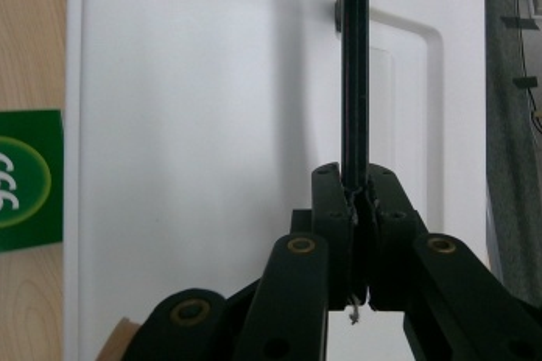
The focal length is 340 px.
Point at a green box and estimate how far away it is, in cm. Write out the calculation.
Location: (27, 129)
Endpoints: (28, 111), (28, 246)
Span in pixels = 246 - 111 = 135 px
True span ≈ 8.3 cm
Distance from the camera = focal length * true span / span in pixels = 340 * 8.3 / 135 = 20.9 cm
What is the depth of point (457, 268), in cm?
6.7
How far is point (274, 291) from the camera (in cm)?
6.1
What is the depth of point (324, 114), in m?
0.19
